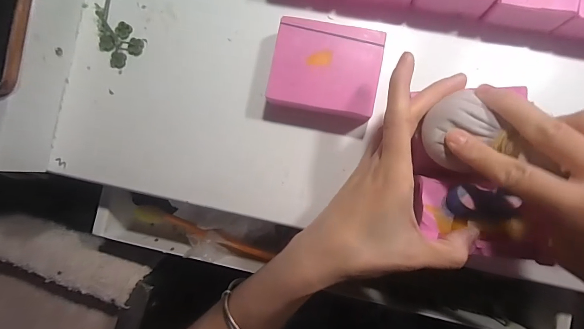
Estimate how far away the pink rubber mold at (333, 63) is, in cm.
25.6
